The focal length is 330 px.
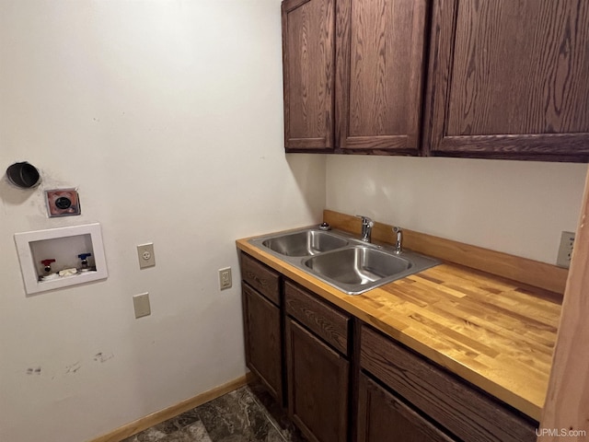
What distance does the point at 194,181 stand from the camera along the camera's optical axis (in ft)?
5.42

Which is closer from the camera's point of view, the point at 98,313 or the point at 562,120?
the point at 562,120

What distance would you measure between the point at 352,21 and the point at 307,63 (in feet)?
1.04

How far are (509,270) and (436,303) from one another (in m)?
0.41

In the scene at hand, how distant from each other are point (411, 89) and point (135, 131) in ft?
3.81

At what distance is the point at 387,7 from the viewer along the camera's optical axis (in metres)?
1.19

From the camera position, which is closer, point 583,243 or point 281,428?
point 583,243

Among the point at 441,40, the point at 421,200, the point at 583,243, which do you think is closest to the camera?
the point at 583,243

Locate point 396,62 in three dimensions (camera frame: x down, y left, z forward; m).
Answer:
(-0.58, -0.37, 1.19)

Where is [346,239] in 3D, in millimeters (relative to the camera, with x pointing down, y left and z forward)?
(105, -290, 1837)

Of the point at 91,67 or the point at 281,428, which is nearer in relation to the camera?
the point at 91,67

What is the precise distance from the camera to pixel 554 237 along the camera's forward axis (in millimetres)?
1157

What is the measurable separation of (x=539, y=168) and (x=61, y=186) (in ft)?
6.03

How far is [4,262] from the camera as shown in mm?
1291

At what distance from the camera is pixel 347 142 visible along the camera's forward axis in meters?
1.46

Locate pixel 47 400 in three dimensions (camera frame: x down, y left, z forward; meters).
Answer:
(0.80, 1.10, 1.47)

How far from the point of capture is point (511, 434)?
73 centimetres

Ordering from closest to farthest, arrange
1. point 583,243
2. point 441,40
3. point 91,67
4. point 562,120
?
point 583,243 < point 562,120 < point 441,40 < point 91,67

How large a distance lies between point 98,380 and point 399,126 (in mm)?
1770

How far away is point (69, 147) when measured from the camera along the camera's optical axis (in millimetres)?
1341

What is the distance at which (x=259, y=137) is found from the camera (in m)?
1.80

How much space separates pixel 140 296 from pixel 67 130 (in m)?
0.80

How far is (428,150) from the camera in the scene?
45.6 inches
